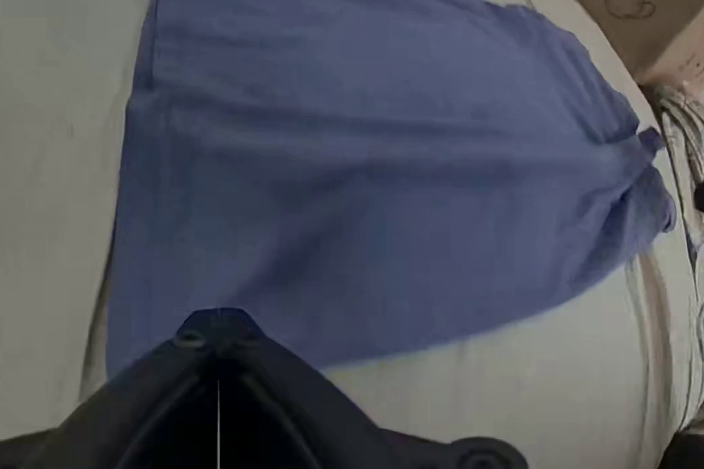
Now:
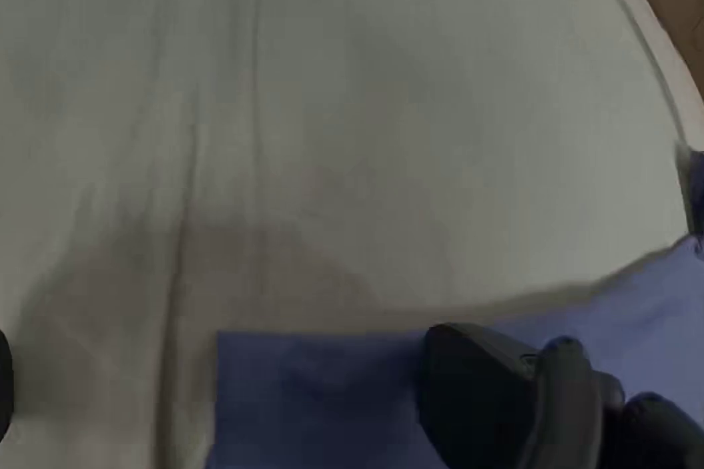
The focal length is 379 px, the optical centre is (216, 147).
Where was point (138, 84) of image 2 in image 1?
out of view
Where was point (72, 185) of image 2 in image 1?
out of view
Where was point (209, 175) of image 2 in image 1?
out of view
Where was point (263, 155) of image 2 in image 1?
out of view
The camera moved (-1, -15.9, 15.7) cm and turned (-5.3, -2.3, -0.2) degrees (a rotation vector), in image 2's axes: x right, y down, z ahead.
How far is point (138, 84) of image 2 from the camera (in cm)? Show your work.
In image 1: out of view, so can't triangulate
Depth by eye ≈ 13.0 cm
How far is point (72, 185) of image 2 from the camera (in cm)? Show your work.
In image 1: out of view, so can't triangulate
Depth by eye ≈ 11.0 cm
